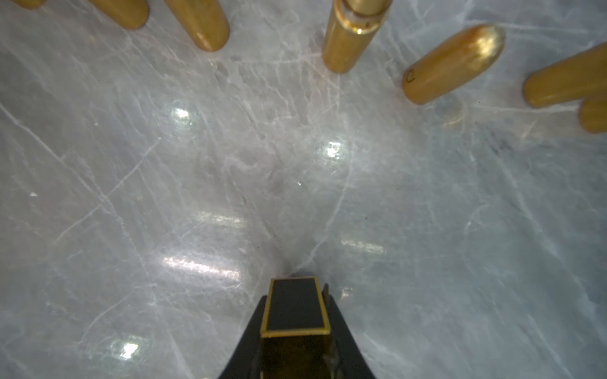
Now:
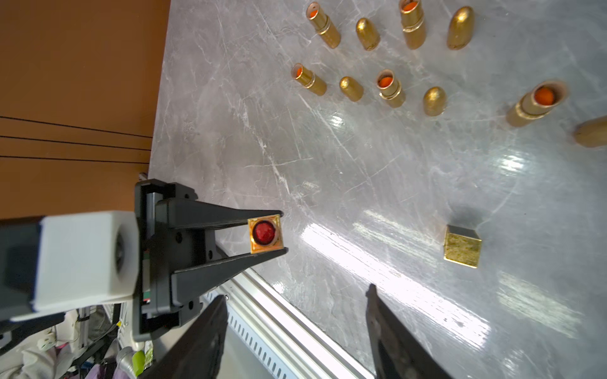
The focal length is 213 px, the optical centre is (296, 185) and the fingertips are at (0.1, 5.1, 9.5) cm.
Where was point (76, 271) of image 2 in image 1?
out of view
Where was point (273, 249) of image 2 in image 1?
out of view
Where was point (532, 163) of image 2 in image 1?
[364, 135]
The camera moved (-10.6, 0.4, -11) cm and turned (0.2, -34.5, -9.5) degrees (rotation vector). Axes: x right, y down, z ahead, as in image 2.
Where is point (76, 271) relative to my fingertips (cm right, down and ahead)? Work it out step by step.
Same point in image 1: out of view, so can't triangulate
Estimated depth ≈ 7.7 cm
Right of the camera ≈ -8.0 cm
Down from the camera ≈ 2.9 cm
Offset = (right, down, depth) − fingertips = (-8.0, 2.9, 7.7) − (0.1, 5.1, 9.5) = (-8.1, -2.2, -1.8) cm
Would closing now pinch that exact spot? no
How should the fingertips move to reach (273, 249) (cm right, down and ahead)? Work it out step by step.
Same point in image 1: out of view, so can't triangulate
Estimated depth ≈ 15.4 cm
Right of the camera ≈ -1.7 cm
Down from the camera ≈ 4.3 cm
Offset = (right, down, depth) − fingertips = (-1.7, 4.3, 15.4) − (0.1, 5.1, 9.5) = (-1.8, -0.8, 5.9) cm
Would closing now pinch that exact spot? no
